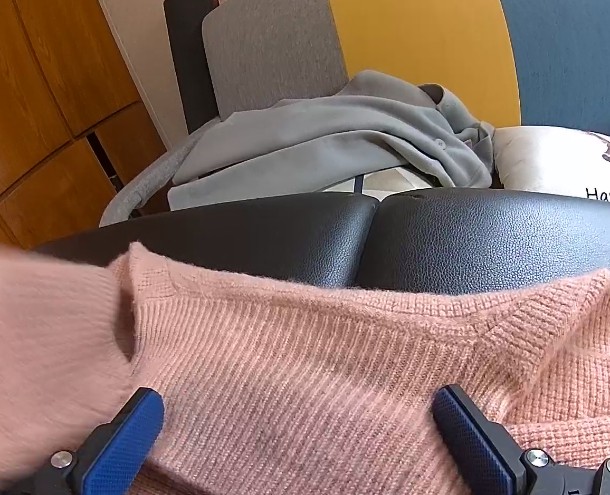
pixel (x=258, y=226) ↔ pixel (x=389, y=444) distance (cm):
20.8
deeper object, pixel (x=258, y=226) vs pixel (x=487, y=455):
pixel (x=258, y=226)
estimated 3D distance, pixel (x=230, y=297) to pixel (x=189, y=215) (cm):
20.9
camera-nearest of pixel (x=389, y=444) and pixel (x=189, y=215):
pixel (x=389, y=444)
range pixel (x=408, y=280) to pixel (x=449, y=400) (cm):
9.6
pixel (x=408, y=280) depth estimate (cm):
18.2
